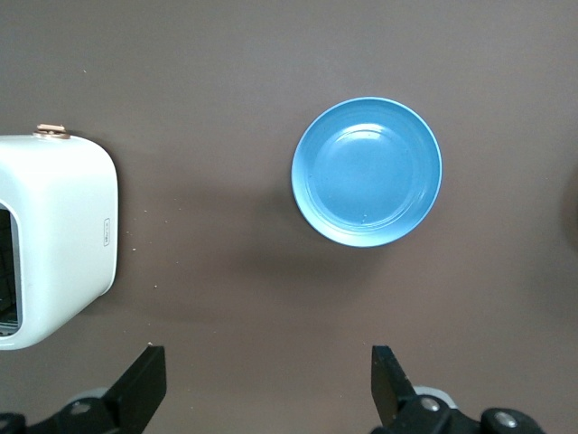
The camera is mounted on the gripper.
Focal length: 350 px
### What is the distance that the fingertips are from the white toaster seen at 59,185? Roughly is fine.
32 cm

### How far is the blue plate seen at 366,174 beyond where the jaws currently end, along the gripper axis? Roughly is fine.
33 cm

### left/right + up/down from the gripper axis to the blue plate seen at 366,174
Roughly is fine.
right by 11 cm and up by 10 cm

